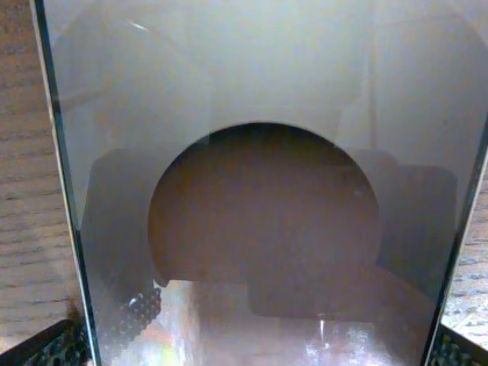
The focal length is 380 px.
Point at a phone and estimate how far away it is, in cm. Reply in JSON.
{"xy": [275, 126], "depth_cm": 6.7}
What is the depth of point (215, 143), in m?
0.07
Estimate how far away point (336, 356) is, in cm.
8.5
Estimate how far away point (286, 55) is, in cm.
6.2
